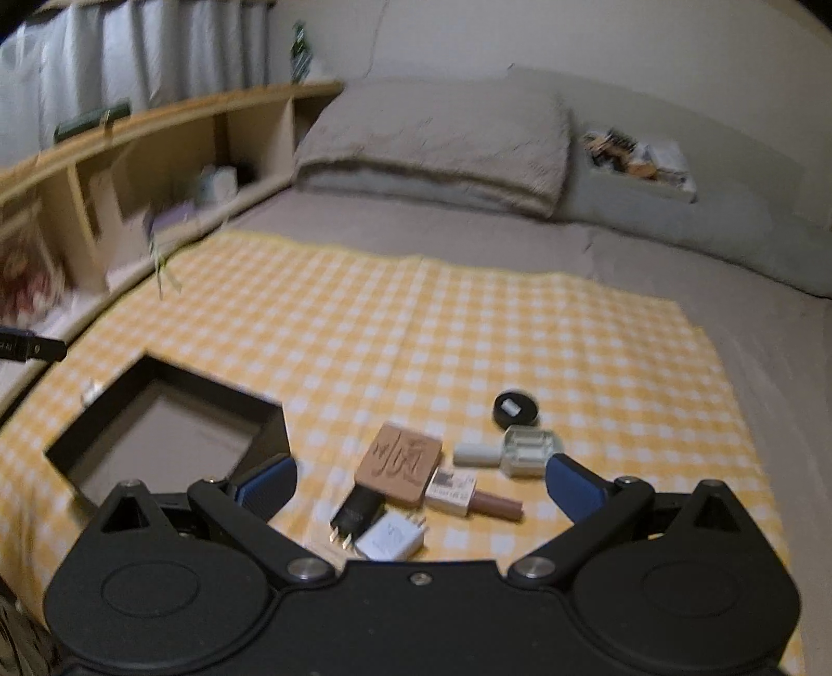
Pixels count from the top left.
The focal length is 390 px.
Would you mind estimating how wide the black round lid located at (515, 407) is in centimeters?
~5 cm
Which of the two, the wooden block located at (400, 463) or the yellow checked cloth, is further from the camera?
the yellow checked cloth
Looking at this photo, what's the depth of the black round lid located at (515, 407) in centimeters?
~41 cm
